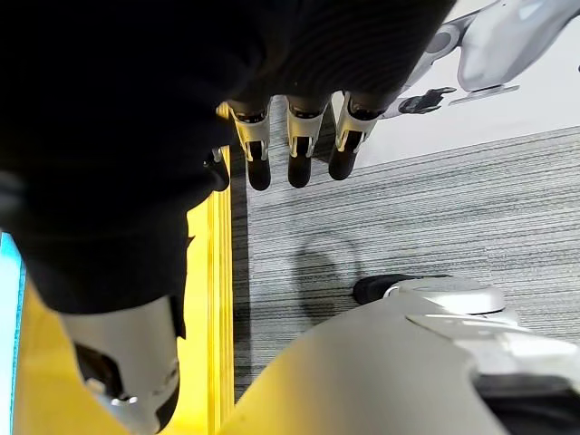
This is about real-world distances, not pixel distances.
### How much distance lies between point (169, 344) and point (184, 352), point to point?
39.6 cm

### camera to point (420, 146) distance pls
50.9 cm

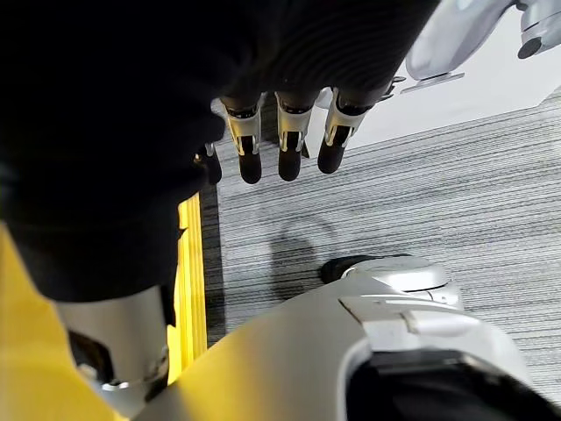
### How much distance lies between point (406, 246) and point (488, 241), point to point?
13.5 cm

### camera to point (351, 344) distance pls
7.3 cm

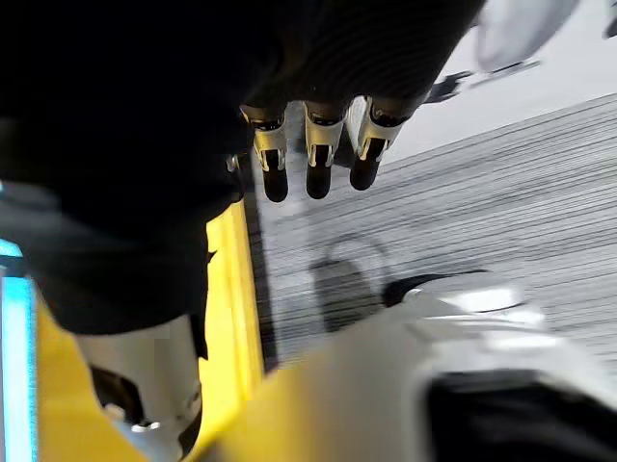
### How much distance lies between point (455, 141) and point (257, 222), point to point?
42.3 cm

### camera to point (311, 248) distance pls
60.2 cm

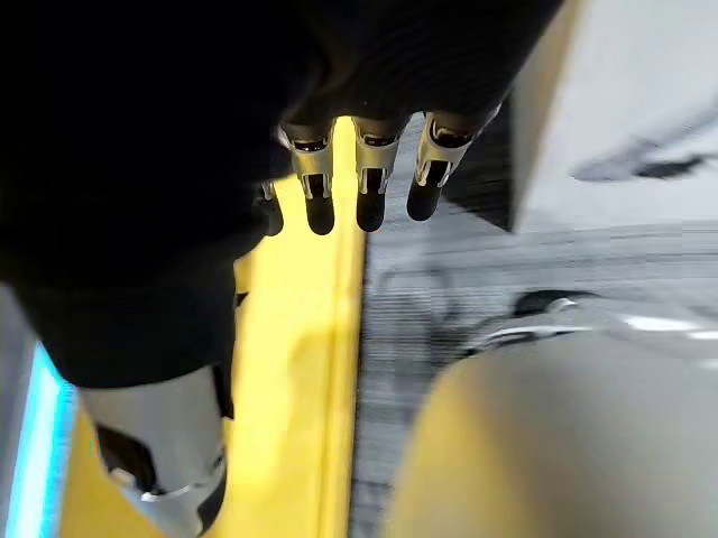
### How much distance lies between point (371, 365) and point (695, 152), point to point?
47.7 cm

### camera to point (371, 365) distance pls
58.3 cm

